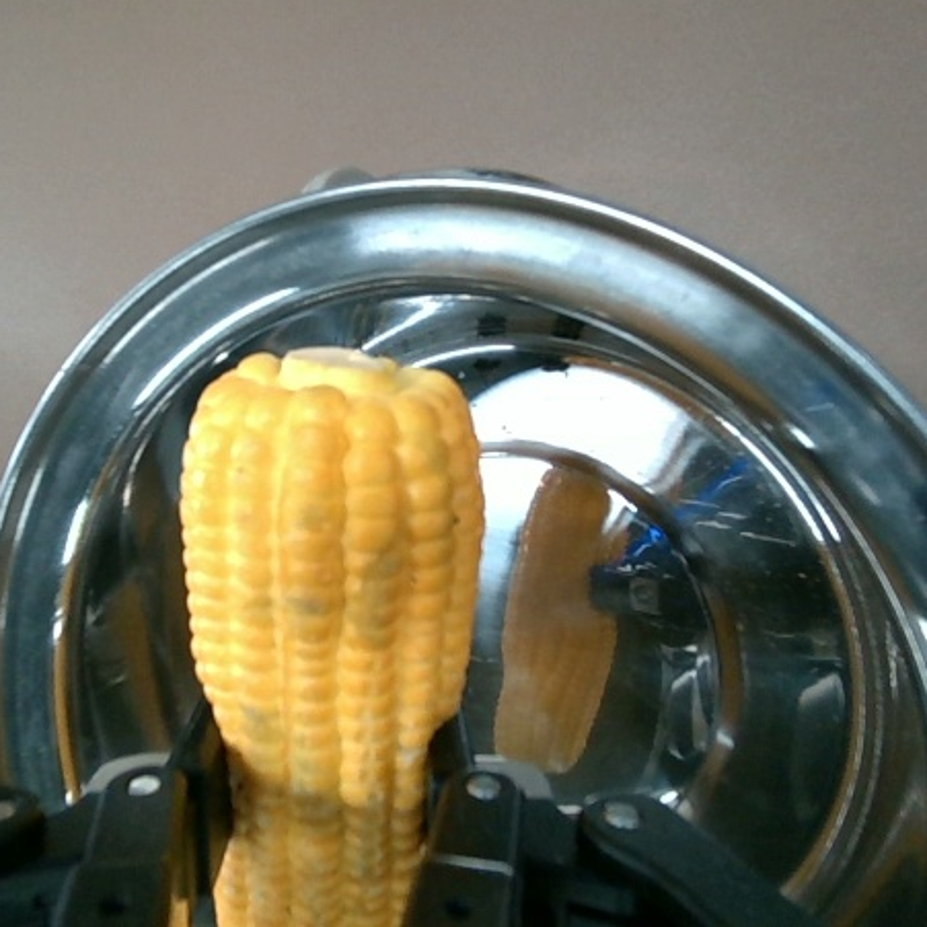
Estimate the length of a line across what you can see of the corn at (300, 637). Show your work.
Real size ~ 4.5 cm
Edges: (190, 637), (471, 637)
Apparent size = 471 - 190 = 281 px
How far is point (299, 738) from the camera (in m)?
0.12
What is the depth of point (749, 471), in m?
0.21
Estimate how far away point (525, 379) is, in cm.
24.0
